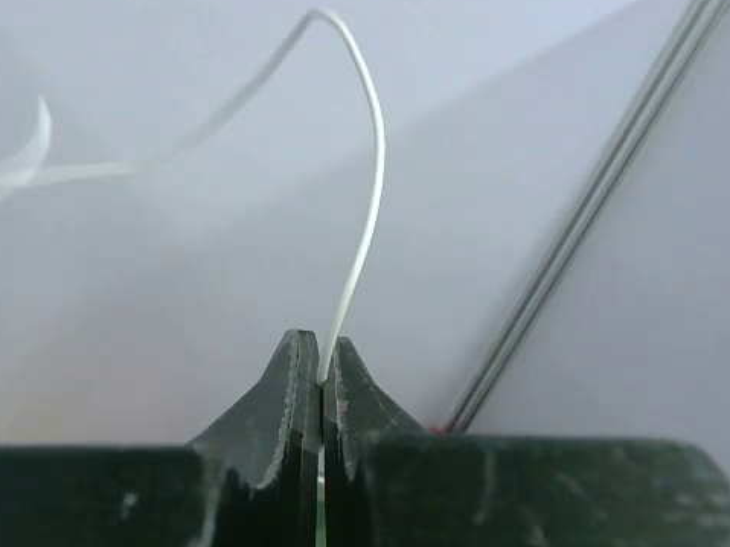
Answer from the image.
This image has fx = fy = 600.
I want to know how far the spot at (105, 259) is from the camera.
a. 23.3 inches
b. 11.0 inches
c. 5.2 inches
Answer:
a
I want to know how far the spot at (508, 143) is from the camera.
a. 18.2 inches
b. 30.5 inches
c. 51.1 inches
Answer:
b
I want to know how far the spot at (92, 412) is from the camera.
a. 5.6 inches
b. 12.3 inches
c. 27.0 inches
Answer:
c
I want to know how far the spot at (726, 256) is from the camera.
a. 20.8 inches
b. 29.8 inches
c. 42.8 inches
Answer:
b
I want to know how far the spot at (535, 271) is from the camera.
a. 37.3 inches
b. 18.0 inches
c. 25.9 inches
Answer:
a
I want to know how far the spot at (328, 200) is from the camera.
a. 53.5 inches
b. 27.0 inches
Answer:
b
What distance is the spot at (631, 206) from the camera at?
a. 33.9 inches
b. 69.9 inches
Answer:
a
